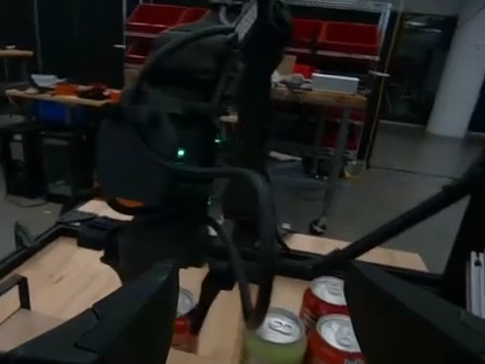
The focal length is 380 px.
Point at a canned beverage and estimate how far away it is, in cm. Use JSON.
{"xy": [273, 347], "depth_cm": 35.1}
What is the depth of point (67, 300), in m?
0.56
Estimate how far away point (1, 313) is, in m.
0.31
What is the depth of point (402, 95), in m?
5.27
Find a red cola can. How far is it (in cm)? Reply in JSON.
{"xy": [183, 340], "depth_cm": 36.2}
